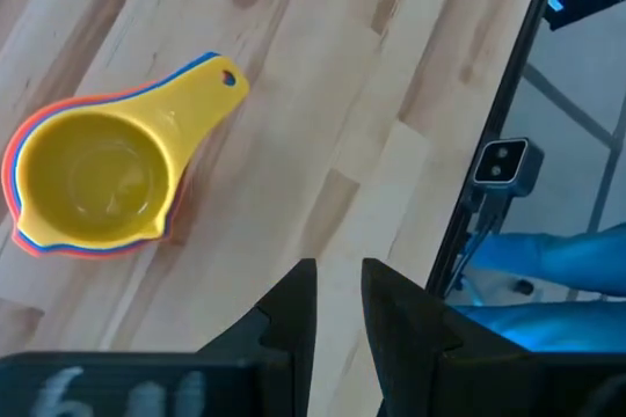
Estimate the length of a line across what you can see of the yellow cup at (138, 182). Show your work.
True size ≈ 7.7 cm
Edges: (110, 97), (156, 237)
Size in the image = √((156 − 110)² + (237 − 97)²) = 147 px
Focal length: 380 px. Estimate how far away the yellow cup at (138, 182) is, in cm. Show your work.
Distance = focal length × true size / size in the image = 380 × 7.7 / 147 = 19.9 cm
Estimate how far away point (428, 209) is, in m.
0.346
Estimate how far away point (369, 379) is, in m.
0.325
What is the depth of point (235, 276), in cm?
28.0
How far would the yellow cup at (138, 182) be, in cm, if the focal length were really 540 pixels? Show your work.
Distance = focal length × true size / size in the image = 540 × 7.7 / 147 = 28.3 cm
